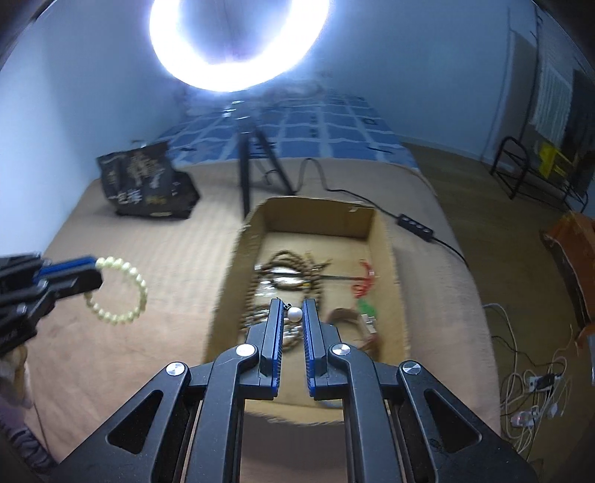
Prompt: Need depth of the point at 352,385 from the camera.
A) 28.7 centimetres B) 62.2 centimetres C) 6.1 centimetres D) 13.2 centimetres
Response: C)

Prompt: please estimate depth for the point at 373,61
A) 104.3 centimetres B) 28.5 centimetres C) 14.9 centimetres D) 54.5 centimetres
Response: A)

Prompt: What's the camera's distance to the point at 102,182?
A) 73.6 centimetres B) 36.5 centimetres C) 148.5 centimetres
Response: B)

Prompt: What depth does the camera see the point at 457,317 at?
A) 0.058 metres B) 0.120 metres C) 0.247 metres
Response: C)

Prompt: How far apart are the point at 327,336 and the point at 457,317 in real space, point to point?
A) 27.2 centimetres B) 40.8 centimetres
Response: A)

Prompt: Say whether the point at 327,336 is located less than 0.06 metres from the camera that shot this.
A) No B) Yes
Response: A)

